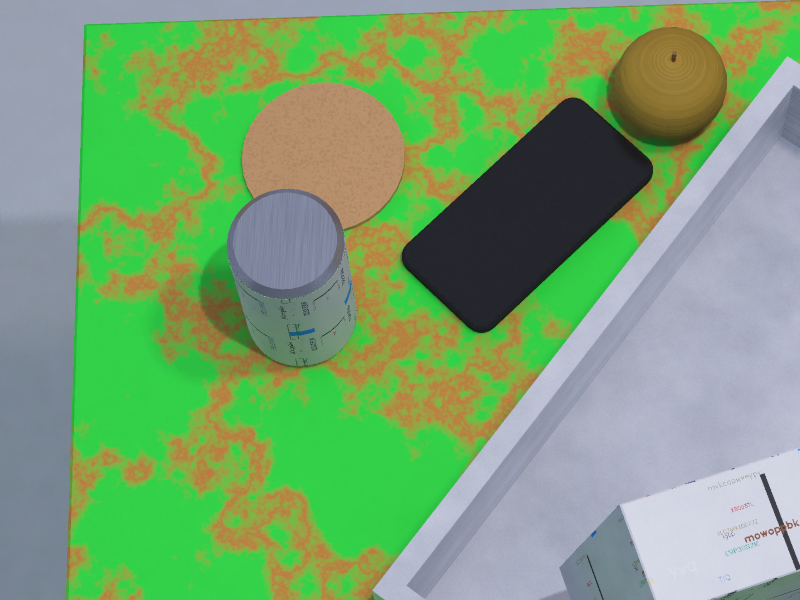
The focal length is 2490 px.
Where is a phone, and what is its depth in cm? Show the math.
Pixel: (527, 214)
Opposite edges: (438, 297), (615, 130)
Apparent size = sqrt((615 - 438)^2 + (297 - 130)^2) = 243 px
True size: about 15.3 cm
Distance from the camera = focal length * true size / apparent size = 2490 * 15.3 / 243 = 156.8 cm
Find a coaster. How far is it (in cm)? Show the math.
Pixel: (327, 149)
Opposite edges: (251, 124), (401, 177)
Apparent size = sqrt((401 - 251)^2 + (177 - 124)^2) = 159 px
True size: about 10.0 cm
Distance from the camera = focal length * true size / apparent size = 2490 * 10.0 / 159 = 156.6 cm
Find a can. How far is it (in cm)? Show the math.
Pixel: (293, 276)
Opposite edges: (237, 290), (349, 265)
Apparent size = sqrt((349 - 237)^2 + (290 - 265)^2) = 115 px
True size: about 6.4 cm
Distance from the camera = focal length * true size / apparent size = 2490 * 6.4 / 115 = 138.6 cm
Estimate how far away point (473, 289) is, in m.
1.487
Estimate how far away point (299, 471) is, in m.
1.460
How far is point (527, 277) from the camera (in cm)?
148.8
